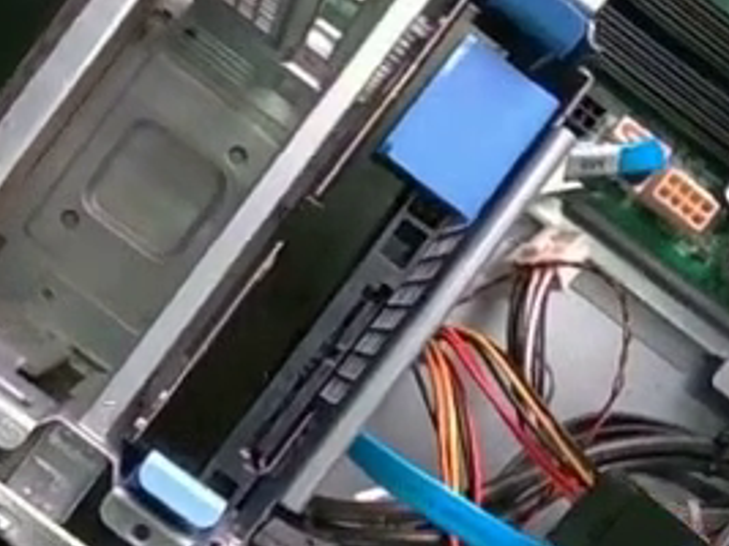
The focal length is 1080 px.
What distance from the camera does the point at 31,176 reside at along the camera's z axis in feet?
1.109

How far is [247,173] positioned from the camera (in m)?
0.351

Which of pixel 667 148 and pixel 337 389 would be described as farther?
pixel 667 148

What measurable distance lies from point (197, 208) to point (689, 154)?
0.505 feet

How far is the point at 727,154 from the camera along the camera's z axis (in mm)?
355

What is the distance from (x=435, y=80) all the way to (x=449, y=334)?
118 mm

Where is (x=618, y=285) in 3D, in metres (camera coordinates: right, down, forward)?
(0.079, 0.005, 0.366)

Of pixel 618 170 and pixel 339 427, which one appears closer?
pixel 339 427

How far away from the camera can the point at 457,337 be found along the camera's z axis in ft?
0.998

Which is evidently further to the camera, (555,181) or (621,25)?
(621,25)

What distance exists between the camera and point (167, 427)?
19.5 cm

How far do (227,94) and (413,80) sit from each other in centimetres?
15.9

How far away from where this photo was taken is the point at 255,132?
0.352m

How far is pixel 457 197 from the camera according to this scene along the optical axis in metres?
0.201

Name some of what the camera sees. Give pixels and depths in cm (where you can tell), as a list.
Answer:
- loose blue flat cable (495, 536)
- disk (345, 358): 20.5 cm

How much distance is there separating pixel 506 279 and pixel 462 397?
0.069 m

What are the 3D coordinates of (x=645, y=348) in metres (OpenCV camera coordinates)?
(0.089, 0.025, 0.368)

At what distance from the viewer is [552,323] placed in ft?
1.186
